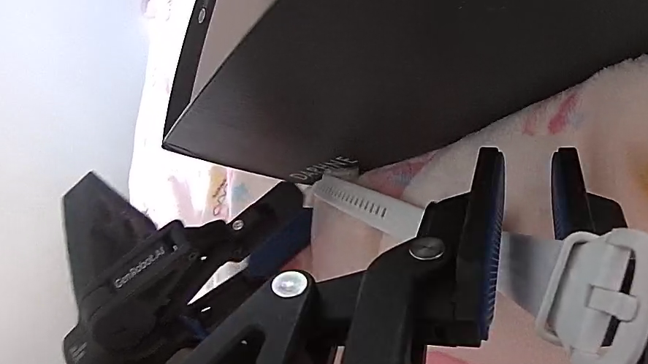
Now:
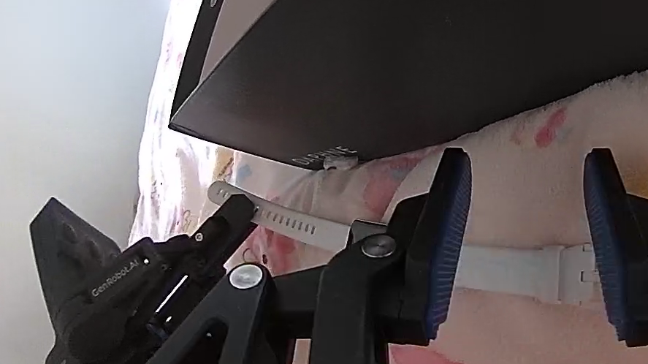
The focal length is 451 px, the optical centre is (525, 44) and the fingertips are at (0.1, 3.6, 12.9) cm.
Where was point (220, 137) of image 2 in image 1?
[216, 154]
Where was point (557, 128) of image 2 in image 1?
[569, 113]
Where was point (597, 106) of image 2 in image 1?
[609, 88]
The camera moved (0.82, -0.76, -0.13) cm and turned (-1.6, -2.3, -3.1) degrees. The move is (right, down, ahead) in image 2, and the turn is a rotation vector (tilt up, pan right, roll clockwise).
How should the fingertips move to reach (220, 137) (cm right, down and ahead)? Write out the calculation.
Match in image 1: (216, 154)
Lens distortion: too large to triangulate
Depth by eye: about 20.4 cm
Right of the camera: about -16.8 cm
Down from the camera: about 5.1 cm
Offset = (right, down, depth) - fingertips = (-16.8, 5.1, 20.4) - (0.1, 3.6, 12.9) = (-16.9, 1.5, 7.5) cm
Is that point where the fingertips would close? no
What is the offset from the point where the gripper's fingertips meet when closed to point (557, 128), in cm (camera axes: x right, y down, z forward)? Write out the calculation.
Match in image 1: (569, 113)
Lens distortion: small
Without the rotation = (569, 113) rotated by (1.6, 2.3, 3.1) degrees = (584, 103)
Disparity in x = 584 - 557 = 27 px
Pixels from centre = 584 - 525 = 59 px
Depth = (focal length * move right - pixels from centre * move ahead) / disparity = (451 * 0.82 - 59 * (-0.13)) / 27 = (369.82 - (-7.67)) / 27 = 377.49 / 27 = 14.0 cm
Right of the camera = (x - centre x) * depth / focal length = (557 - 525) * 14.0 / 451 = 1.0 cm
Down from the camera = (y - centre y) * depth / focal length = (128 - 44) * 14.0 / 451 = 2.6 cm
Offset = (right, down, depth) - fingertips = (1.0, 2.6, 14.0) - (0.1, 3.6, 12.9) = (0.9, -1.0, 1.1) cm
Is that point where the fingertips would close? maybe
